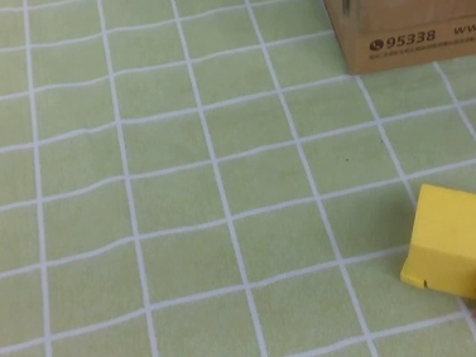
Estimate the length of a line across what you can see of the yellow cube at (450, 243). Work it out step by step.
Real size ≈ 5.0 cm
Endpoints: (440, 290), (462, 191)
Size in pixels = √((462 − 440)² + (290 − 191)²) = 101 px
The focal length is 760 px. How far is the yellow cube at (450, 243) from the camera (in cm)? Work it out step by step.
Distance = focal length × real size ÷ size in pixels = 760 × 5.0 ÷ 101 = 37.6 cm
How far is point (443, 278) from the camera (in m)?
0.377
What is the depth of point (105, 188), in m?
0.436
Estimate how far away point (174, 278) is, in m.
0.396
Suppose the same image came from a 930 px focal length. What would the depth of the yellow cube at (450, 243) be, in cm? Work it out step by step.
Distance = focal length × real size ÷ size in pixels = 930 × 5.0 ÷ 101 = 46.0 cm
